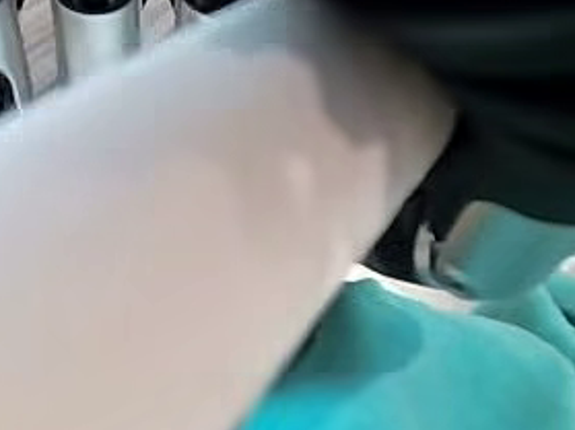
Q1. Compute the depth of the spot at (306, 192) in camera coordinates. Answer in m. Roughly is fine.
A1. around 0.07 m

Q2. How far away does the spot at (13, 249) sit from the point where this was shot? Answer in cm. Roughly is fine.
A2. around 4 cm

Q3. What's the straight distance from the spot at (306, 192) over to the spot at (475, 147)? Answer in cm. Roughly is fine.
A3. around 2 cm

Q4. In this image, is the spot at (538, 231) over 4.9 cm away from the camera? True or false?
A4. true

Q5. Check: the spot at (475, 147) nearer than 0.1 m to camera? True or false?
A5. true

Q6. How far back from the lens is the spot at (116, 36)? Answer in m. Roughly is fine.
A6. around 0.10 m

